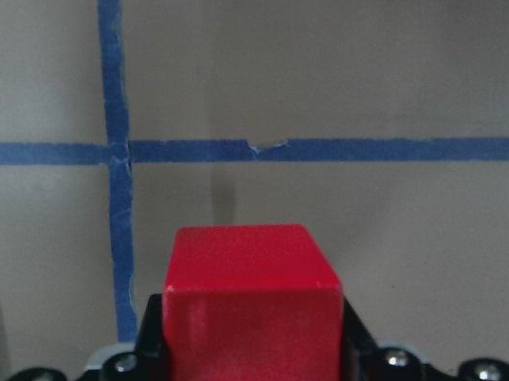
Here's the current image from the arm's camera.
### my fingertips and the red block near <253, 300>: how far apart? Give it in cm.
4.6 centimeters

